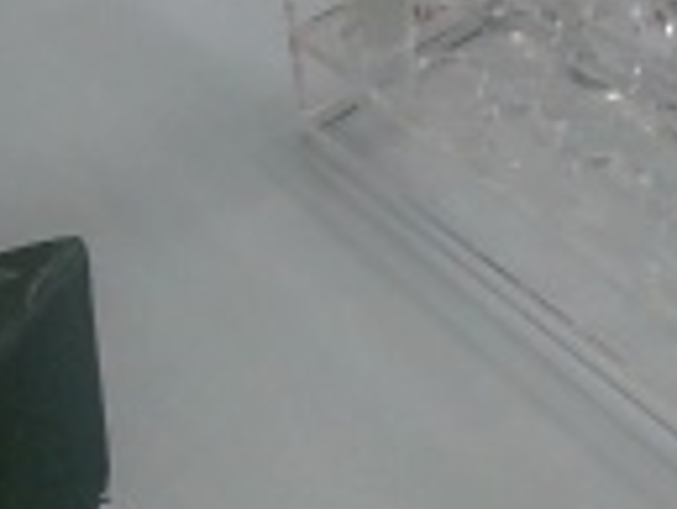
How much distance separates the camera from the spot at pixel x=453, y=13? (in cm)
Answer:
22.2
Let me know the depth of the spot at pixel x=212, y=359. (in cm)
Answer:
24.8
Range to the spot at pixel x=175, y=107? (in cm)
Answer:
30.8
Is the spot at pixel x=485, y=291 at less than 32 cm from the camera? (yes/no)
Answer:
yes
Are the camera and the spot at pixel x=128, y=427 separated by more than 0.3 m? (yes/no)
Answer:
no
